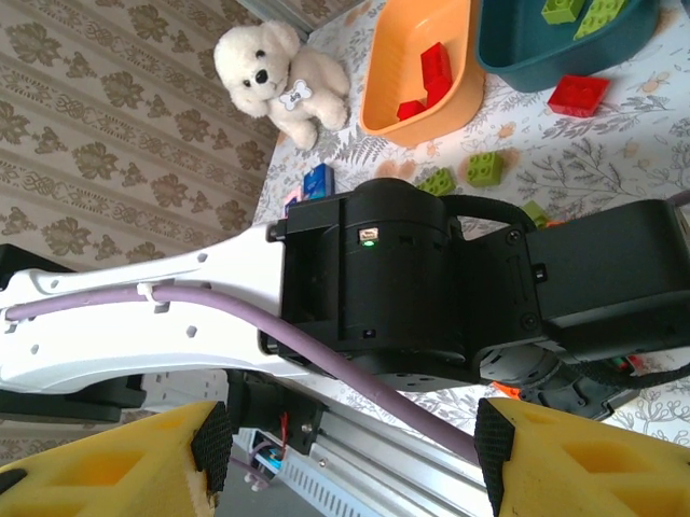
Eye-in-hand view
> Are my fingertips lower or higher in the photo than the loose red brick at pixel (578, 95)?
lower
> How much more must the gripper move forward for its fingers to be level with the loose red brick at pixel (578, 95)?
0.355 meters
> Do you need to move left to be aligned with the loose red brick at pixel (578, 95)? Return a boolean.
false
